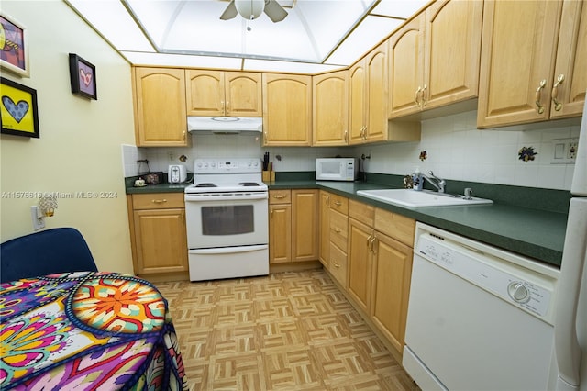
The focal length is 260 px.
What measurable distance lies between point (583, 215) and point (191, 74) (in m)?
2.95

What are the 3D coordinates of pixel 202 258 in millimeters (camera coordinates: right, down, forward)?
(-897, 618, 2537)

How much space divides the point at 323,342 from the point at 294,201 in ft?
4.46

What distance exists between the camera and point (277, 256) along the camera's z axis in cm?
273

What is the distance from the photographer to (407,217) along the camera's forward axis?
135cm

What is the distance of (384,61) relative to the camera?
79.4 inches

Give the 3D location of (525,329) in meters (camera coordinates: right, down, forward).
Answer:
(0.72, 0.42, 0.81)

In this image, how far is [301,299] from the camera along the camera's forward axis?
2242mm

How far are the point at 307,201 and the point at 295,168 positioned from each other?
687 millimetres

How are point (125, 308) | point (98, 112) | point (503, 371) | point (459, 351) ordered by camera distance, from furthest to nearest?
point (98, 112) > point (459, 351) > point (503, 371) > point (125, 308)

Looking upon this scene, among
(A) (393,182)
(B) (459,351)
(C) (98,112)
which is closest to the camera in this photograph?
(B) (459,351)

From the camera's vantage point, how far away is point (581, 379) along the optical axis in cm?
62

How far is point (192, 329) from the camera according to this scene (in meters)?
1.84

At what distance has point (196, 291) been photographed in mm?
2404

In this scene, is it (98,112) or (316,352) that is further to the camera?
(98,112)

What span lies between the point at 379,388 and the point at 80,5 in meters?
2.94

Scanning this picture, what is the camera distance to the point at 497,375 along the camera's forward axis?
2.92 feet

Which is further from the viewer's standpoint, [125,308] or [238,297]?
[238,297]

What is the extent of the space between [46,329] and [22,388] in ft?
0.69

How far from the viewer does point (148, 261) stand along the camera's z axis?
252cm

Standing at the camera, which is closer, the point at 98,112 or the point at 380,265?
the point at 380,265

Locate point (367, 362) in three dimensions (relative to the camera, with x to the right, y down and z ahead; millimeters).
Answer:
(441, 995, 1543)

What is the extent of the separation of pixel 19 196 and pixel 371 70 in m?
2.46
